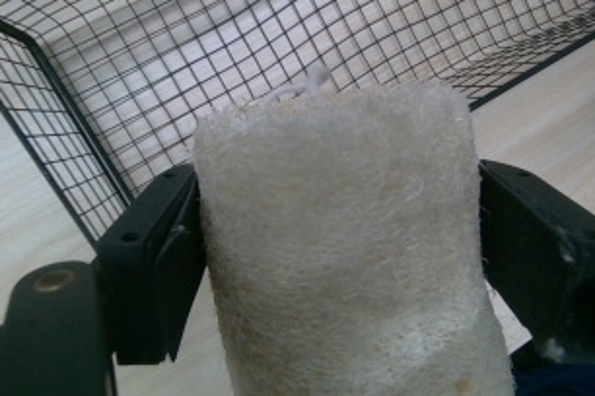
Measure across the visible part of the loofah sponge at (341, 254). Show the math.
Real span ≈ 5.3 cm
Opposite edges: (210, 275), (477, 233)
Span in pixels = √((477 - 210)² + (275 - 233)²) = 270 px
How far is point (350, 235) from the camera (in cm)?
7.5
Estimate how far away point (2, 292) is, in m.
0.246
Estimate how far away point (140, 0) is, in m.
0.254
